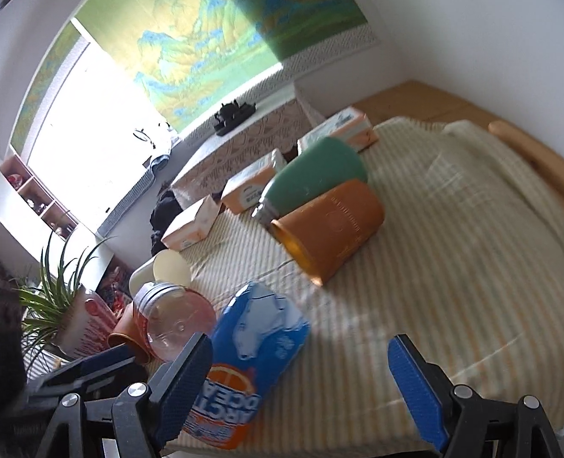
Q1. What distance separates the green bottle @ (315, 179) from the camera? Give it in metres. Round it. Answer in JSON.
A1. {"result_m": 0.26}

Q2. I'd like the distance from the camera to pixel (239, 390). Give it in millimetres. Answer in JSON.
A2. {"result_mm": 146}

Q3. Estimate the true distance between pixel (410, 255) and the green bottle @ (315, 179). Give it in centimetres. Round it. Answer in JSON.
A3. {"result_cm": 12}

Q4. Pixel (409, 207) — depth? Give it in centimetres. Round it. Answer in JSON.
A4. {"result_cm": 23}

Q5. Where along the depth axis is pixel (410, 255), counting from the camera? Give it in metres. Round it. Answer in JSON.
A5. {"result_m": 0.20}

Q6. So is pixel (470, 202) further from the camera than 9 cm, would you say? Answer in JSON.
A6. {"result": true}

